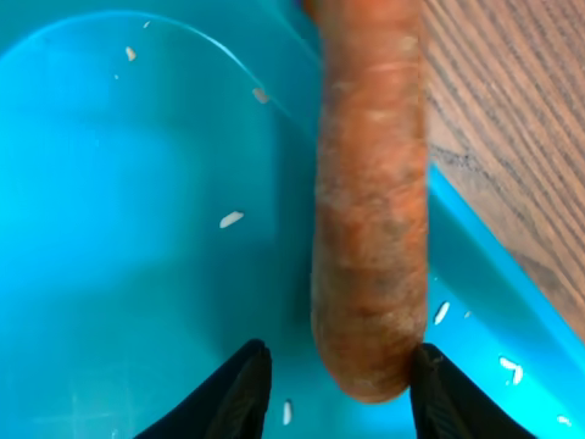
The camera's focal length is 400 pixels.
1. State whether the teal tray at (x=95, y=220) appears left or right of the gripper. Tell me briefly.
Should be left.
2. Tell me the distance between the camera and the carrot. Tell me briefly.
Depth: 81 mm.
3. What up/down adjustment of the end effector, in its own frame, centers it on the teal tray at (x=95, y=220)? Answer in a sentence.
Go 31 mm up.
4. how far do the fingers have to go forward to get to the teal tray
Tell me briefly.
Close to 15 mm.
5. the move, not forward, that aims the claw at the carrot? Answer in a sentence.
It needs 7 mm right and 43 mm up.
